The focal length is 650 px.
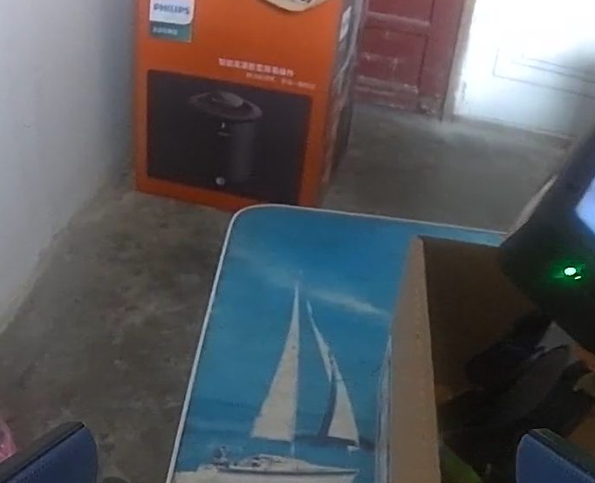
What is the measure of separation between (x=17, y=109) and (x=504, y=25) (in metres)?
1.449

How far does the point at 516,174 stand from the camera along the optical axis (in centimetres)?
174.8

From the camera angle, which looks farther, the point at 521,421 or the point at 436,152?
the point at 436,152

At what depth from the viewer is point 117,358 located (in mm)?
1017

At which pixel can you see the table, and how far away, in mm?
(270, 400), 371 mm

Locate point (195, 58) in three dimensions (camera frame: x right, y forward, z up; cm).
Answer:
(-20.2, 125.8, 36.4)

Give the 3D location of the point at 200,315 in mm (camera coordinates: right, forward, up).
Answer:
(-170, 1135, -128)

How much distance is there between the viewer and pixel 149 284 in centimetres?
119.0

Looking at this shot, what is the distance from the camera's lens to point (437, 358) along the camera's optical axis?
36.1 centimetres

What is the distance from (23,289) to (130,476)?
45.9 centimetres

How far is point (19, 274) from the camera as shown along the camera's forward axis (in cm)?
110.6

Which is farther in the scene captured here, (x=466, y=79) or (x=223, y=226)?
(x=466, y=79)

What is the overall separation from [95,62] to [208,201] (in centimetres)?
39.3

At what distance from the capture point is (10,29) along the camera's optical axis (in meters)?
0.928

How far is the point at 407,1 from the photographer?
1858 mm

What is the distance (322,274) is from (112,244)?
88.9 cm

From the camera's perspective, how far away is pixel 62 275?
3.870 ft
